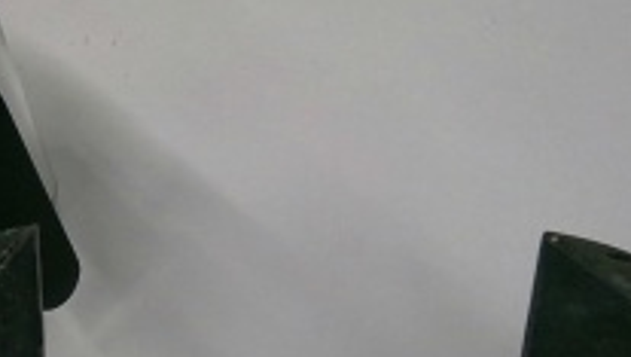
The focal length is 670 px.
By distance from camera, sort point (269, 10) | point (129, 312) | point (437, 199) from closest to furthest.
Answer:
point (129, 312) → point (437, 199) → point (269, 10)

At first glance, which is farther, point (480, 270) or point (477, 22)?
point (477, 22)

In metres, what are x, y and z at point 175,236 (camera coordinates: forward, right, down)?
(0.186, -0.040, 0.017)

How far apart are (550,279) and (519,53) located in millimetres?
166

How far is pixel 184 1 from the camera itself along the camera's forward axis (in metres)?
0.272

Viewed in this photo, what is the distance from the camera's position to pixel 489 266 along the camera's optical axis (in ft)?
0.598

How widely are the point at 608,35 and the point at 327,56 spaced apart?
0.327ft

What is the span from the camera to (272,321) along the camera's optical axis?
0.551 ft

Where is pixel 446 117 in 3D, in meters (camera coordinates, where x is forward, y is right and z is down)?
(0.223, 0.041, -0.019)

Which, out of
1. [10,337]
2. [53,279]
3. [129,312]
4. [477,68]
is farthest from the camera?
[477,68]

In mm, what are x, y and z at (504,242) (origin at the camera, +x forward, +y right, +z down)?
(188, 50, 18)

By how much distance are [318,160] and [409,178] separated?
2.8cm

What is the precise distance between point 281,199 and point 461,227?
2.01 inches

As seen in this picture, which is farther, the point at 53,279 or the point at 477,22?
the point at 477,22

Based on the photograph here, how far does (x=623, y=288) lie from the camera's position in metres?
0.084

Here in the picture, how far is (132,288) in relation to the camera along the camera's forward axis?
17.3 cm

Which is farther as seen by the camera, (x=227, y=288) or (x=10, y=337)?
(x=227, y=288)

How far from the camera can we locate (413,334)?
167mm

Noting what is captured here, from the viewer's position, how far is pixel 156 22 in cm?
26.1

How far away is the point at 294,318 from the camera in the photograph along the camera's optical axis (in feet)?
0.554

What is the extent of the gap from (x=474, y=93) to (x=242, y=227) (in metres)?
0.095

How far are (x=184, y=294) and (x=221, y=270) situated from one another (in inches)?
0.48

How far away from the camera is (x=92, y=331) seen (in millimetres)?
164
